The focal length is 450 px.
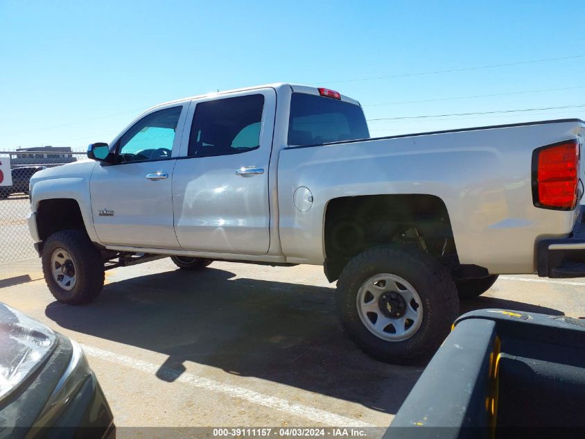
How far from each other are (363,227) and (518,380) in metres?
2.56

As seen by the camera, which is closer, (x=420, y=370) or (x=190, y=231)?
(x=420, y=370)

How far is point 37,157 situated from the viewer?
38862mm

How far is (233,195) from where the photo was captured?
397 cm

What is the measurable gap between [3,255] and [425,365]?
9.38m

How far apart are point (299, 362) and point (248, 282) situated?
2.82 meters

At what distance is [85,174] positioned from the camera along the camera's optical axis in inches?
202

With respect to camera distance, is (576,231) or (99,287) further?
(99,287)

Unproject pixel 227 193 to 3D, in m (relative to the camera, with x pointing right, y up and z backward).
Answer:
(-0.58, 0.23, -4.01)

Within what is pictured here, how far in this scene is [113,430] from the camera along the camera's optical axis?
6.45 feet

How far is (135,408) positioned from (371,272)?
187 cm

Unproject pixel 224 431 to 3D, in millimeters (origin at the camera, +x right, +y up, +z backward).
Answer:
(-396, -1244, -2633)

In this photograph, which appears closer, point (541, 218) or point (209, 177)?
point (541, 218)

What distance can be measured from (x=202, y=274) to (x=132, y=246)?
6.44ft

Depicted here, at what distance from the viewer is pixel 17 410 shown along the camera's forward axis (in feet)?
4.97

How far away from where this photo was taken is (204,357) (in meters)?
3.66

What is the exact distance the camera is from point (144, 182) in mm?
4603

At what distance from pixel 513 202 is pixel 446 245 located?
0.81 m

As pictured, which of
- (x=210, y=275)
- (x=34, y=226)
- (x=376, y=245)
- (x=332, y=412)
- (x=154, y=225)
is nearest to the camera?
(x=332, y=412)

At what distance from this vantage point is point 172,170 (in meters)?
4.39

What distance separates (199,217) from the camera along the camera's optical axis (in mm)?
4216

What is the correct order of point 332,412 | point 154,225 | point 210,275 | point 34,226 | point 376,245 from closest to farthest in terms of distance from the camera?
point 332,412, point 376,245, point 154,225, point 34,226, point 210,275

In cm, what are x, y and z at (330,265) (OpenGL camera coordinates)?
(31, -38, -373)
